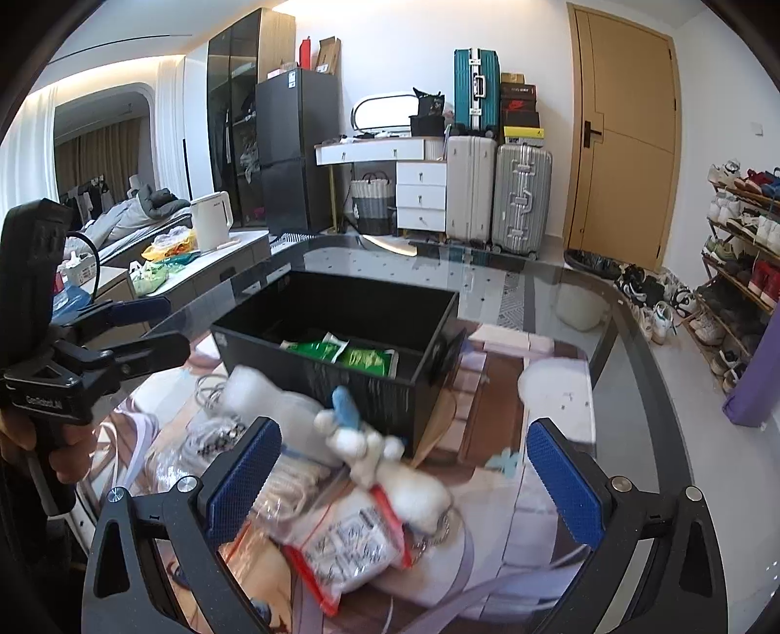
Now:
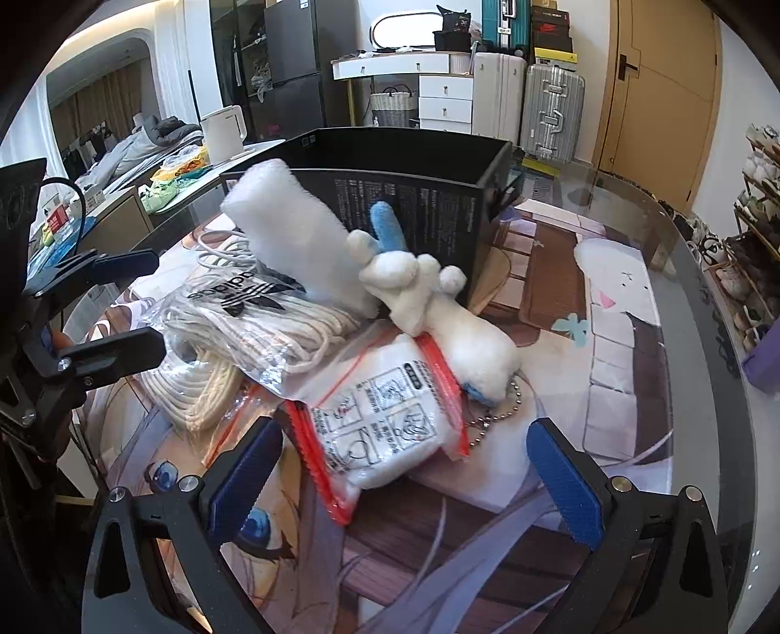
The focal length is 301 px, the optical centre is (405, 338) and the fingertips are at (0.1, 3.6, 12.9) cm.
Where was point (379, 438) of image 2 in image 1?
[348, 561]
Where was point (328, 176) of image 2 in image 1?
[298, 359]
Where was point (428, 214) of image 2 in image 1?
[375, 397]
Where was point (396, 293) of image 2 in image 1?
[353, 461]
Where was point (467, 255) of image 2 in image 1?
[407, 425]
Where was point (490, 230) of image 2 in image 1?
[433, 390]
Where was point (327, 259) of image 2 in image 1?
[302, 435]
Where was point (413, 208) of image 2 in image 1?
[363, 391]
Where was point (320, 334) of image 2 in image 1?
[299, 492]
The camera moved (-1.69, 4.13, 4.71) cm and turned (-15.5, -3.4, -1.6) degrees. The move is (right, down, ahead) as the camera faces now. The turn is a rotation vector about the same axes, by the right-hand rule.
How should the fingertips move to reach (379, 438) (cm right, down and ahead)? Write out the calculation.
In image 1: (348, 561)
Lens distortion: too large to triangulate
Depth ≈ 9.3 cm
Right of the camera ≈ -0.9 cm
Down from the camera ≈ 3.2 cm
Offset = (right, down, depth) - fingertips = (-0.9, 3.2, 9.3) - (0.1, 3.6, 12.9) = (-1.0, -0.4, -3.6) cm
Is that point where the fingertips would close? maybe
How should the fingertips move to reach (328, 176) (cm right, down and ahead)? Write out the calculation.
In image 1: (298, 359)
Lens distortion: too large to triangulate
Depth ≈ 12.6 cm
Right of the camera ≈ -3.7 cm
Down from the camera ≈ -7.8 cm
Offset = (right, down, depth) - fingertips = (-3.7, -7.8, 12.6) - (0.1, 3.6, 12.9) = (-3.8, -11.4, -0.3) cm
Is that point where the fingertips would close? no
